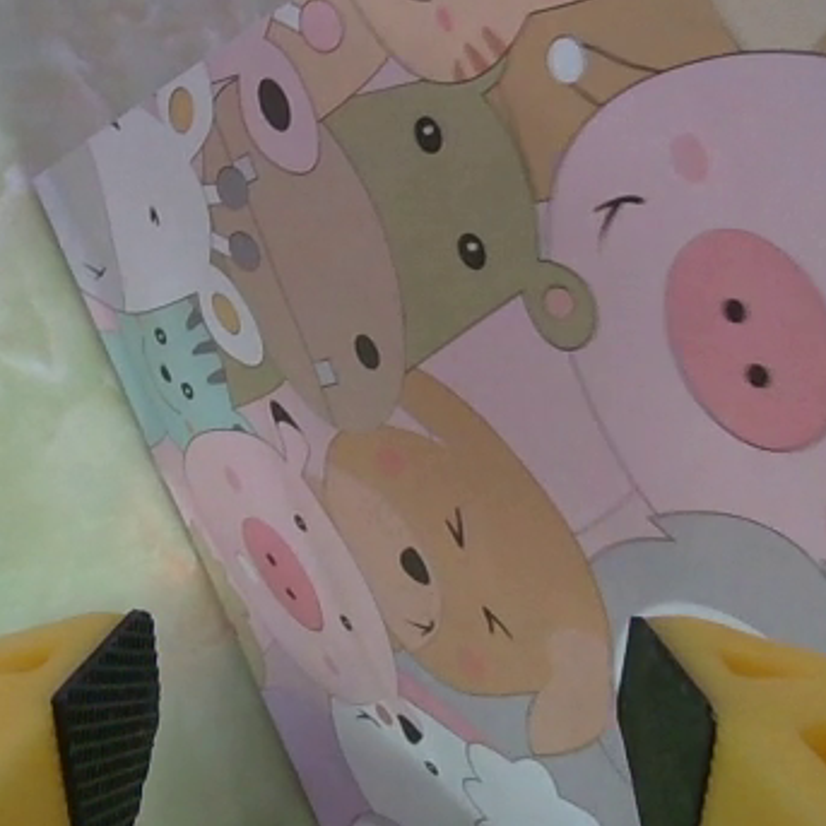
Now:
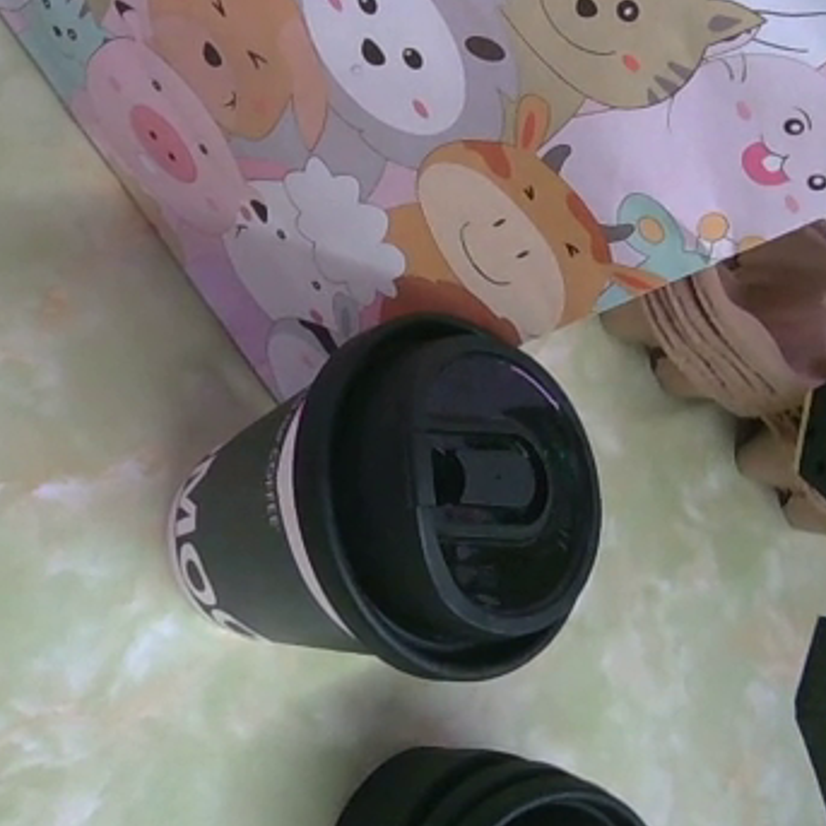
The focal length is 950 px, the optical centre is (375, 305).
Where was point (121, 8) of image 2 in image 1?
[279, 415]
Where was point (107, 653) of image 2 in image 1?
out of view
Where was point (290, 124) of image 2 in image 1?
[519, 709]
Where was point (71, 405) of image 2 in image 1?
out of view
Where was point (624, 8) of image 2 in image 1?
out of view
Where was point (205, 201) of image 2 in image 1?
[323, 656]
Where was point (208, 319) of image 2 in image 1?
[278, 763]
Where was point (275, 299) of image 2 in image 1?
[389, 804]
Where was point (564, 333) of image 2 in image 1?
hidden
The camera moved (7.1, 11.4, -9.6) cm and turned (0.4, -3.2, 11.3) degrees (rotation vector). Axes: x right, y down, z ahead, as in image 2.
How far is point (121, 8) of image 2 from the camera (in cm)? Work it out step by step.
Same point in image 1: (279, 415)
Lens distortion: small
With the camera's turn undone = (279, 415) rotated by (-0.4, 3.2, -11.3) degrees = (356, 433)
Disparity in y = 433 - 8 = 425 px
Pixels from centre = 433 - 305 = 128 px
Depth = (focal length * move down - pixels from centre * move ahead) / disparity = (950 * 11.4 - 128 * (-9.6)) / 425 = (10830 - (-1228.8)) / 425 = 12058.8 / 425 = 28.4 cm
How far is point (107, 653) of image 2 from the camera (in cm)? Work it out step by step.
Same point in image 1: out of view, so can't triangulate
Estimated depth ≈ 27.8 cm
